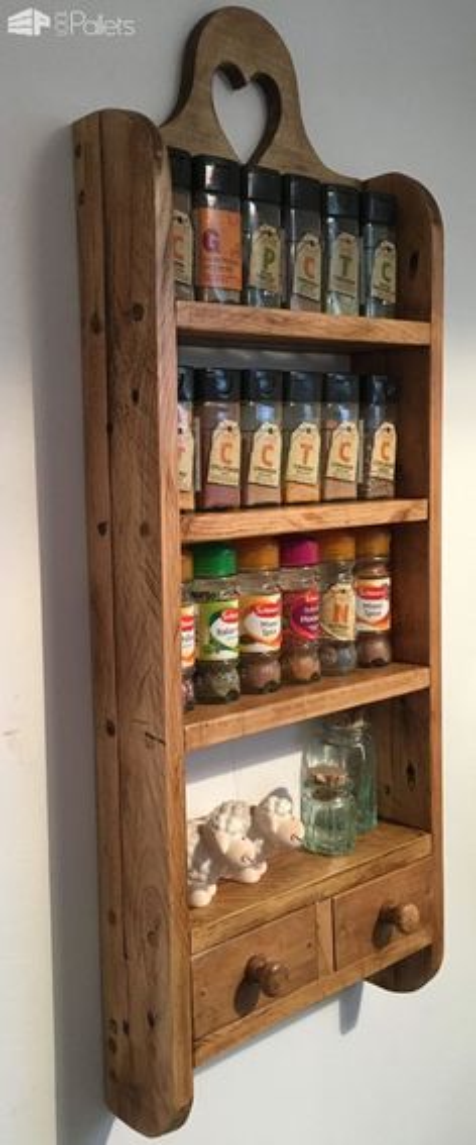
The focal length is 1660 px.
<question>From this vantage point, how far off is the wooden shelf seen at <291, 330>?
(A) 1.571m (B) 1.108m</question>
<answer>B</answer>
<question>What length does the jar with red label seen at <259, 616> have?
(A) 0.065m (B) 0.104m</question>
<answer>B</answer>
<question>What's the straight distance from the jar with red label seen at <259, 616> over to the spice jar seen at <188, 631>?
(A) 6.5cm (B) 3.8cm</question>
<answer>A</answer>
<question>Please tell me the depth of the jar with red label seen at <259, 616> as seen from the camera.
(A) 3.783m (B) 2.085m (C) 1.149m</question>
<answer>C</answer>
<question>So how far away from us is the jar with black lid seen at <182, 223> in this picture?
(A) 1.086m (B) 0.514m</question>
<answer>A</answer>
